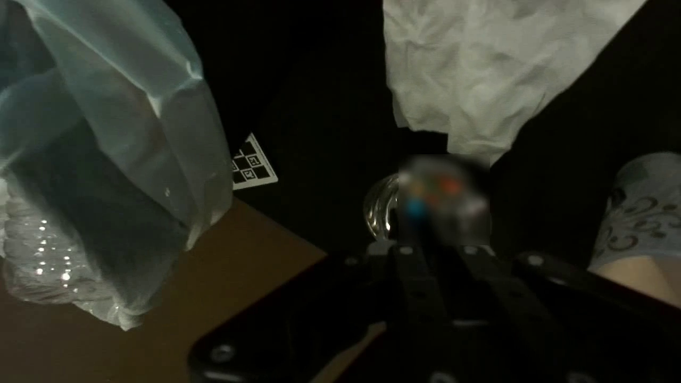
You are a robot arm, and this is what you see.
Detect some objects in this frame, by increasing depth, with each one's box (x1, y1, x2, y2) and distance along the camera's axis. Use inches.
clear plastic bag: [0, 0, 232, 329], 6.2 in
white cloth: [383, 0, 644, 164], 11.8 in

